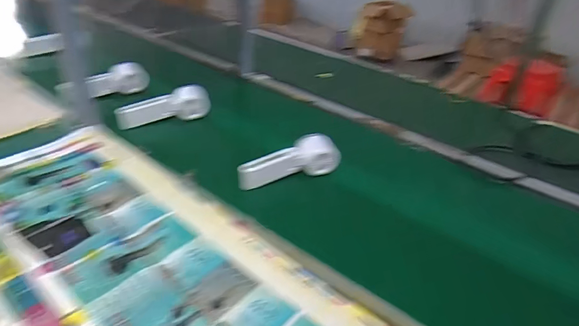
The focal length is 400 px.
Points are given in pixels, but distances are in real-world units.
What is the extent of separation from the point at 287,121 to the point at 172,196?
327 millimetres

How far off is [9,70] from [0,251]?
68.8cm

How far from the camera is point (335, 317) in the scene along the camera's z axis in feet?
1.472

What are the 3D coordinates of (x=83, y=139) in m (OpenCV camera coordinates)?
(-0.373, -0.043, 0.723)

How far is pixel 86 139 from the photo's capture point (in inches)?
28.46

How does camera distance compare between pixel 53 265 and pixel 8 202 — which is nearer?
pixel 53 265

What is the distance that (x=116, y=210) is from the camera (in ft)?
1.882

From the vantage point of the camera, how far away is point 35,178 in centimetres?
62.3

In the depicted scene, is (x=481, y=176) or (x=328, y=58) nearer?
(x=481, y=176)

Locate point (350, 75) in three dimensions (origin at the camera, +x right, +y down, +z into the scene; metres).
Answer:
(0.162, -0.230, 1.052)

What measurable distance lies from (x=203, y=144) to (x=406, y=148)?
414mm

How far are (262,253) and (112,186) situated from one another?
26.9 centimetres

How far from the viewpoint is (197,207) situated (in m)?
0.584

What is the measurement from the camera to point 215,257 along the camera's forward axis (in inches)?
20.03

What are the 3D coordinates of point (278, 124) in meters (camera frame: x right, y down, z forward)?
(-0.024, -0.081, 0.840)

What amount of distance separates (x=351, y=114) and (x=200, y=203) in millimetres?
436

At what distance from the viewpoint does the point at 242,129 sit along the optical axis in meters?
0.837

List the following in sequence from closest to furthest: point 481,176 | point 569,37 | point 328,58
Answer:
point 481,176, point 328,58, point 569,37

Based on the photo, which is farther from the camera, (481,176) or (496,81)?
(496,81)

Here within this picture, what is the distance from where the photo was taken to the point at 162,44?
126.3cm

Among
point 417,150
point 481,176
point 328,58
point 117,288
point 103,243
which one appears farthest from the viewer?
point 328,58

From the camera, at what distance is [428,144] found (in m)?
0.779

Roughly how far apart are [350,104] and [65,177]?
705 mm
